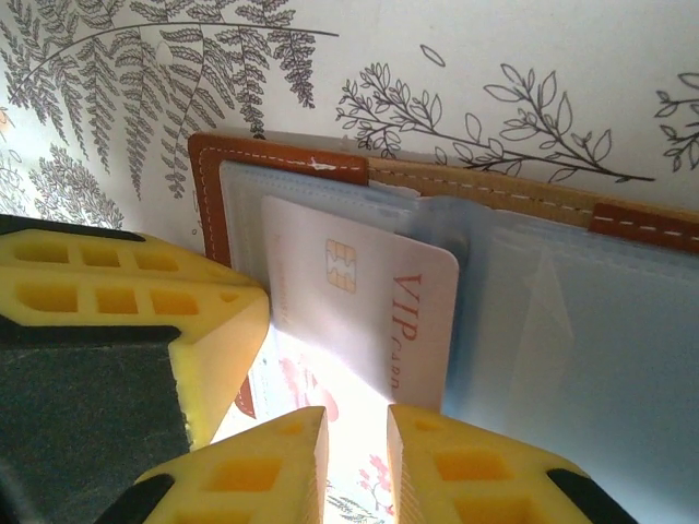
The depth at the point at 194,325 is 9 centimeters.
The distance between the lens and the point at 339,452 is 13 centimeters.
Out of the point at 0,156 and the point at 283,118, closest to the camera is the point at 283,118.
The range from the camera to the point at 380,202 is 9 centimeters.
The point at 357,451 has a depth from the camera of 12 centimeters.
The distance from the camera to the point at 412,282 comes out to 9 centimeters.
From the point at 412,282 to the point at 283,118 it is 5 centimeters.
